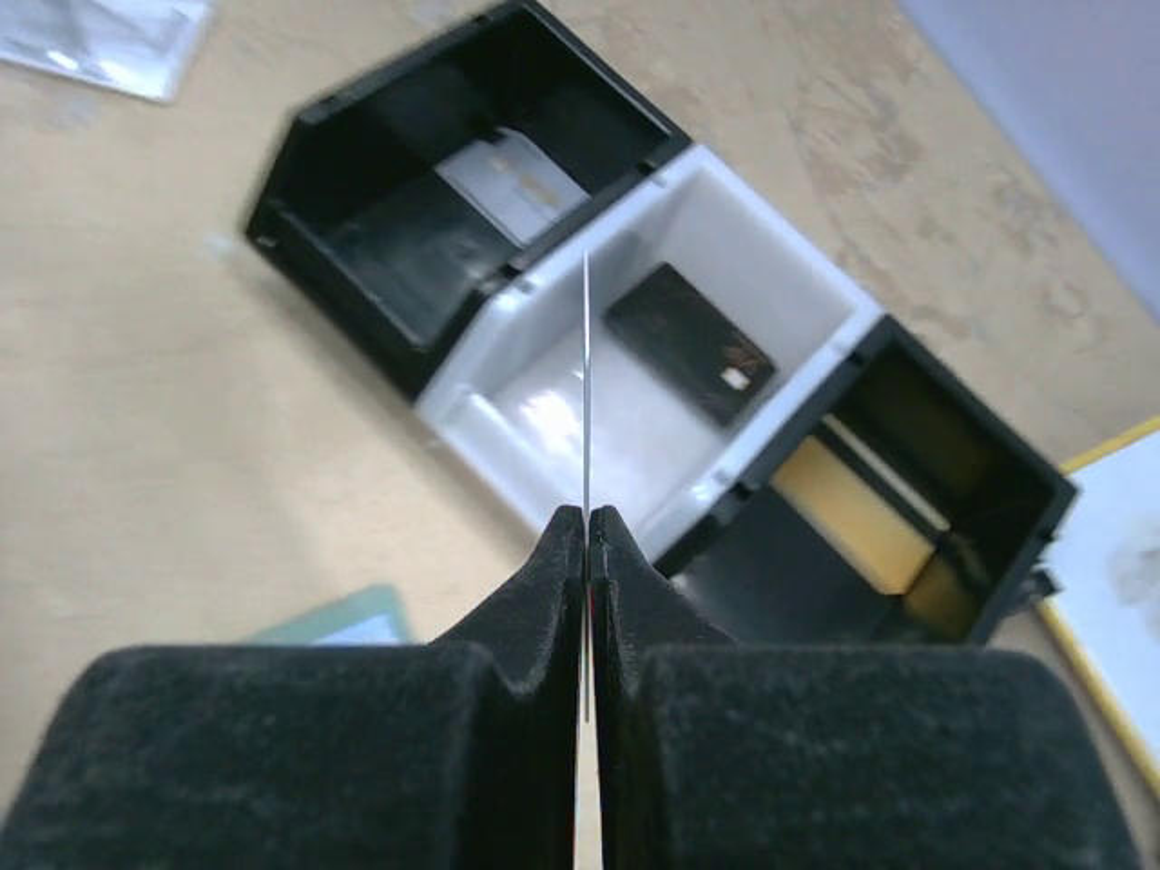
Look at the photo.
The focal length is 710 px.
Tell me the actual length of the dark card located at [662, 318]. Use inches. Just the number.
3.4
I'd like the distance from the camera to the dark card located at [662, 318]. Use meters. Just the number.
0.387
